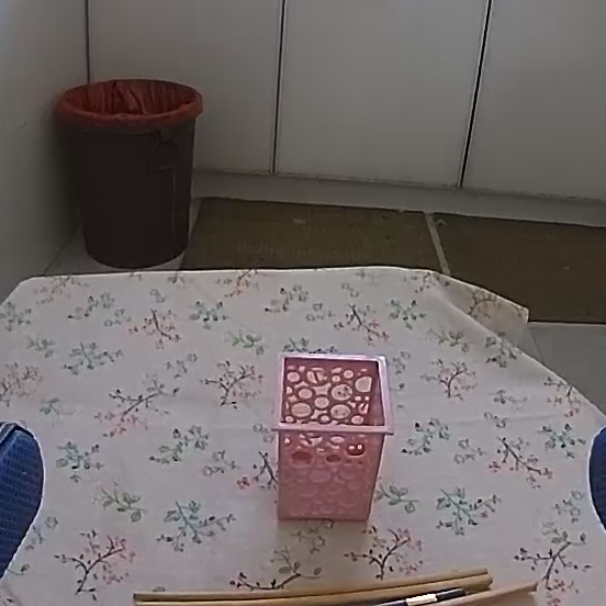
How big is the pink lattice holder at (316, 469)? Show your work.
Physical size ≈ 12.0 cm
Opposite edges: (331, 518), (334, 354)
Apparent size = √((334 − 331)² + (518 − 354)²) = 164 px
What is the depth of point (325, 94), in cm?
135.5
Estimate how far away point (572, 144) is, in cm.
139.7
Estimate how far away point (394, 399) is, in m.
0.590
